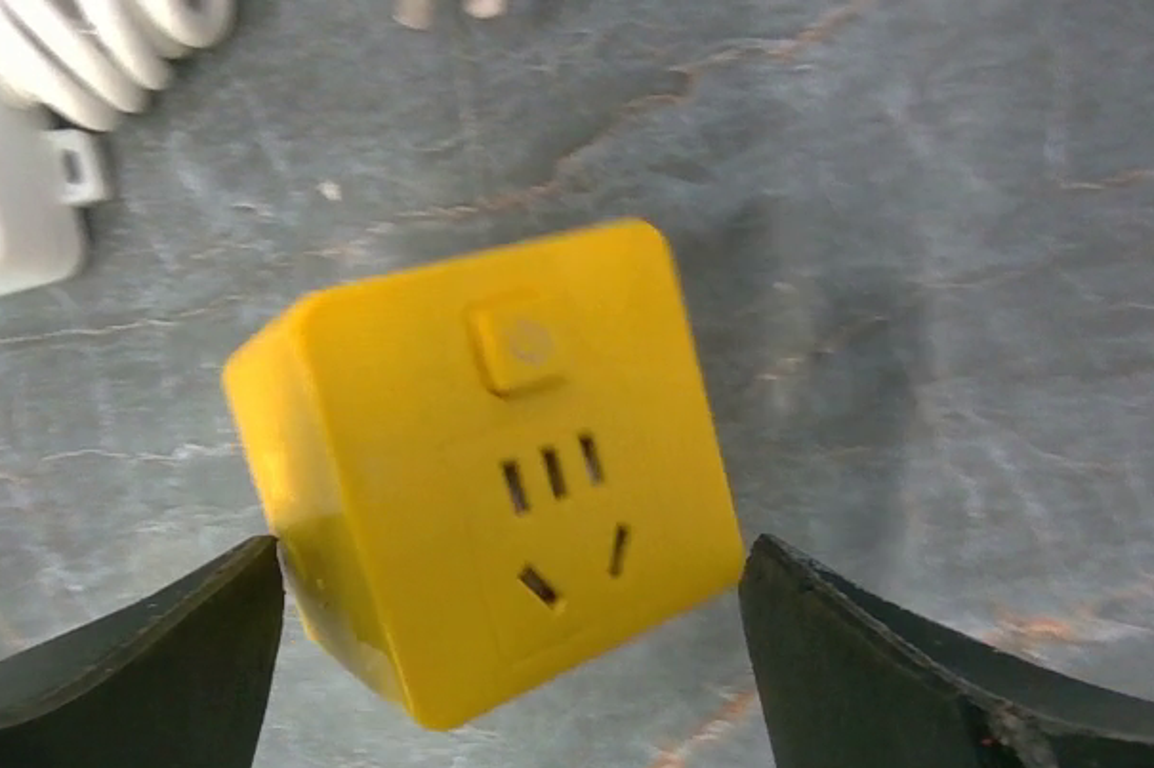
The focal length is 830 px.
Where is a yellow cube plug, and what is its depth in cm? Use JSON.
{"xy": [472, 410], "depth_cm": 10.9}
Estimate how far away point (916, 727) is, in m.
0.084
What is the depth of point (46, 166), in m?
0.178
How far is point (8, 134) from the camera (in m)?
0.170
